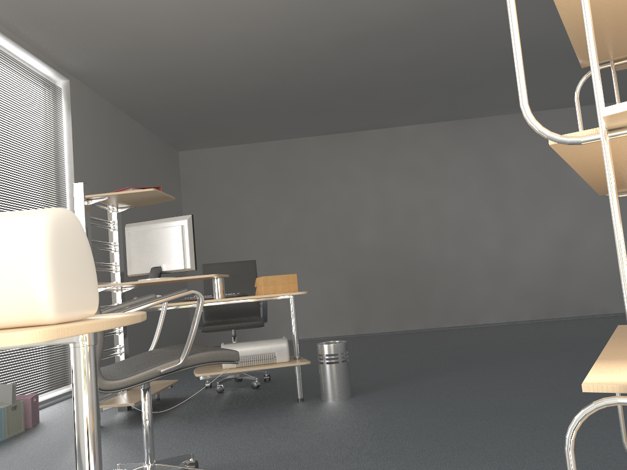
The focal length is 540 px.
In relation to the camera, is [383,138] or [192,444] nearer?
[192,444]

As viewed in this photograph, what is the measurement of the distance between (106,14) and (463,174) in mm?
5306

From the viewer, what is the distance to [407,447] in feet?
8.02

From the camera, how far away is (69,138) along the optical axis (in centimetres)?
514

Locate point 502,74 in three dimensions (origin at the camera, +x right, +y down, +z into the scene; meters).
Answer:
(2.18, -1.85, 6.26)

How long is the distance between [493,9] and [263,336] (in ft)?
17.1

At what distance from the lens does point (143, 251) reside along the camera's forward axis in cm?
367

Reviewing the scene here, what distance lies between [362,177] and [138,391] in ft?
16.4

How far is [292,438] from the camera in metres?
2.75

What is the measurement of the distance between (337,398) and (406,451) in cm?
122

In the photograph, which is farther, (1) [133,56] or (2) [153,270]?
(1) [133,56]

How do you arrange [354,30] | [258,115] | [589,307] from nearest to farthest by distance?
[354,30], [258,115], [589,307]

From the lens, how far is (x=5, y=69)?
4334mm

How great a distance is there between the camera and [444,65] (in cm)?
583

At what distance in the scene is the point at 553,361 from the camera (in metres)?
4.32

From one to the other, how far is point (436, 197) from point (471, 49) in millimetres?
2735

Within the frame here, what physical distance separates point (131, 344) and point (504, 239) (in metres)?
5.15

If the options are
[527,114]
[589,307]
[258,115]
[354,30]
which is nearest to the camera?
[527,114]

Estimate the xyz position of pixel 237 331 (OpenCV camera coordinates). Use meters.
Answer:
(-1.12, 1.41, 7.95)

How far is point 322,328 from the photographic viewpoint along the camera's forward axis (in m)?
7.84

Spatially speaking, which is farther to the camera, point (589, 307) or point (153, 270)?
point (589, 307)

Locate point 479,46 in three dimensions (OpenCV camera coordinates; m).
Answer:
(1.65, -1.88, 5.41)

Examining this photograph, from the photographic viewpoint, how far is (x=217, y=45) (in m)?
4.89
